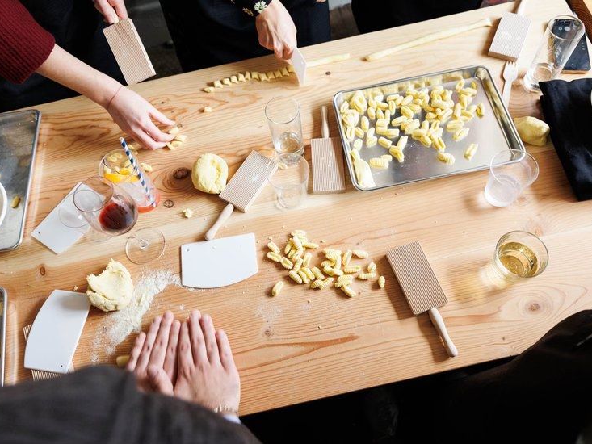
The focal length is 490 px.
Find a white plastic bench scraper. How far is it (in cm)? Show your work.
Location: (56, 332)
Edges: (39, 369), (74, 292)
Size in the image = √((74 - 39)² + (369 - 292)²) = 85 px
Actual size ≈ 13.1 cm
Distance from the camera = focal length × actual size / size in the image = 490 × 13.1 / 85 = 75.5 cm
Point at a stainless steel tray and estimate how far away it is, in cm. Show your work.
Location: (426, 157)
Edges: (345, 157), (508, 114)
Size in the image = √((508 - 345)² + (157 - 114)²) = 169 px
Actual size ≈ 30.3 cm
Distance from the camera = focal length × actual size / size in the image = 490 × 30.3 / 169 = 87.9 cm
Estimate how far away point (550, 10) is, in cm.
99.7
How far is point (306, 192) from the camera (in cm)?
85.8
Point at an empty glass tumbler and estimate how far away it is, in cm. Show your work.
Location: (554, 50)
Edges: (528, 90), (575, 17)
Size in the image = √((575 - 528)² + (90 - 17)²) = 87 px
Actual size ≈ 16.1 cm
Distance from the camera = focal length × actual size / size in the image = 490 × 16.1 / 87 = 90.7 cm
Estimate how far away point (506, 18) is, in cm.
98.5
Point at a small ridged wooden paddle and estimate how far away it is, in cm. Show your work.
Location: (421, 287)
Edges: (400, 246), (455, 355)
Size in the image = √((455 - 400)² + (355 - 246)²) = 122 px
Actual size ≈ 18.8 cm
Distance from the camera = focal length × actual size / size in the image = 490 × 18.8 / 122 = 75.5 cm
